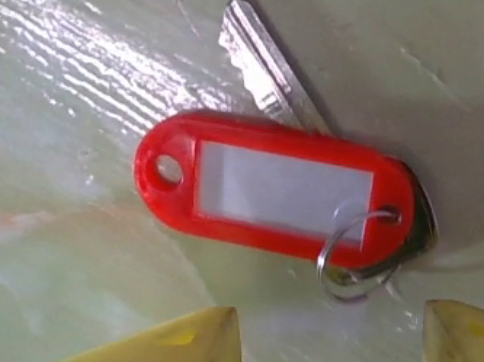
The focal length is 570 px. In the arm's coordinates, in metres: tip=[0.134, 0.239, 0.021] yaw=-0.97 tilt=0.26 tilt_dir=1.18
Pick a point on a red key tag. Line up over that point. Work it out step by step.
Red key tag: at (250, 182)
Going straight down, the gripper lands at: (339, 296)
Gap right in the image ≈ -0.015 m
Gap up in the image ≈ 0.022 m
Image right, in the arm's axes = (cos(yaw), sin(yaw)) = (cos(-0.97), sin(-0.97)) = (0.565, -0.825)
Image up, in the arm's axes = (-sin(yaw), cos(yaw)) = (0.825, 0.565)
Move = gap right × image right + gap up × image up = -0.015 × (0.565, -0.825) + 0.022 × (0.825, 0.565) = (0.010, 0.025) m
Target = tip + move = (0.134, 0.239) + (0.010, 0.025) = (0.144, 0.264) m
Distance to move = √(0.010² + 0.025²) = 0.027 m
Lined up before the move (within 0.02 m)? 0.027 ≥ 0.02, so no
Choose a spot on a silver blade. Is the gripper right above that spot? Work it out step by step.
Silver blade: at (269, 79)
Going straight down, the gripper lands at: (339, 296)
Gap right in the image ≈ -0.011 m
Gap up in the image ≈ 0.040 m
Image right, in the arm's axes = (cos(yaw), sin(yaw)) = (cos(-0.97), sin(-0.97)) = (0.565, -0.825)
Image up, in the arm's axes = (-sin(yaw), cos(yaw)) = (0.825, 0.565)
Move = gap right × image right + gap up × image up = -0.011 × (0.565, -0.825) + 0.040 × (0.825, 0.565) = (0.027, 0.032) m
Target = tip + move = (0.134, 0.239) + (0.027, 0.032) = (0.161, 0.271) m
Distance to move = √(0.027² + 0.032²) = 0.042 m
Lined up (within 0.02 m)? 0.042 ≥ 0.02, so no
